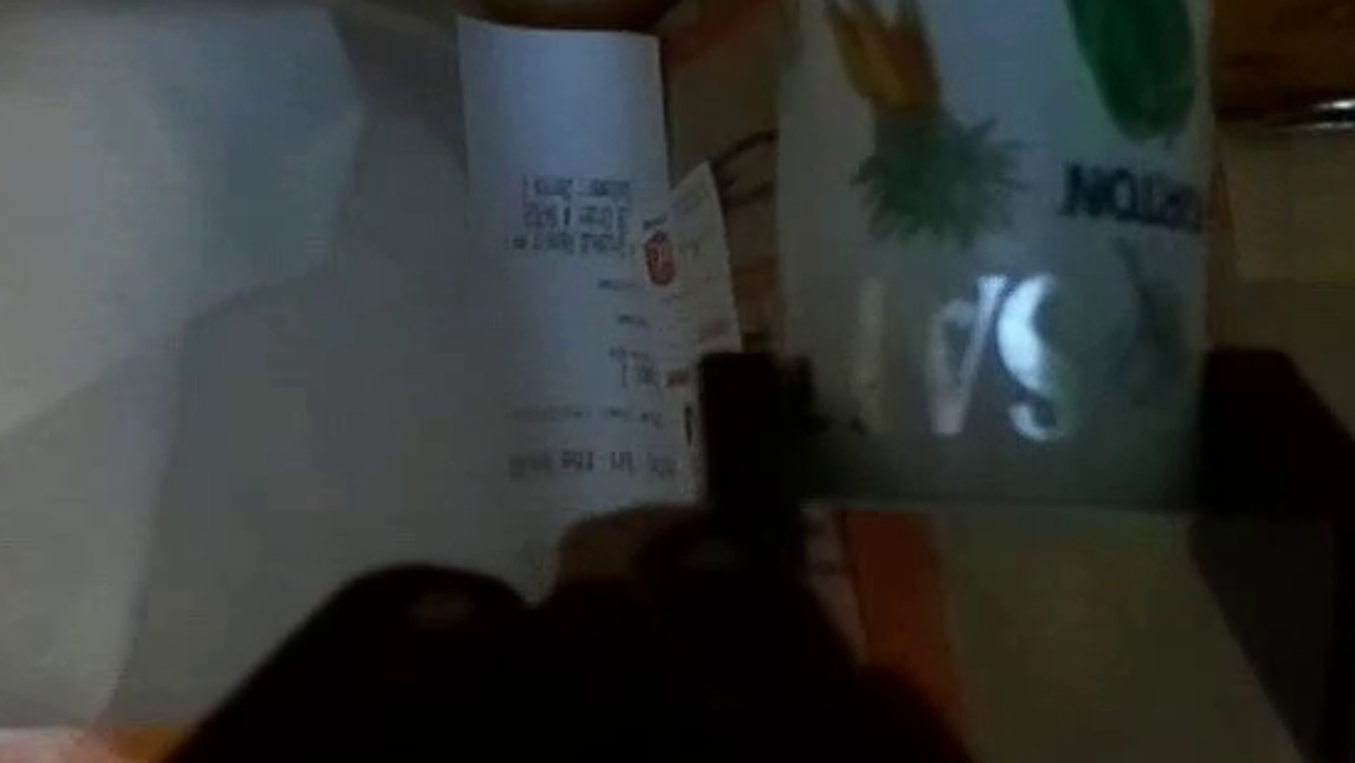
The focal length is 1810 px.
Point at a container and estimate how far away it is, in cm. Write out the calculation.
Pixel: (995, 18)
Opposite edges: (783, 8), (1213, 8)
Size in the image = 1213 - 783 = 430 px
Real size: about 3.9 cm
Distance from the camera = focal length * real size / size in the image = 1810 * 3.9 / 430 = 16.4 cm
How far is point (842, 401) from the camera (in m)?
0.159
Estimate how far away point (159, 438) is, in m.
0.359
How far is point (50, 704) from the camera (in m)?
0.339
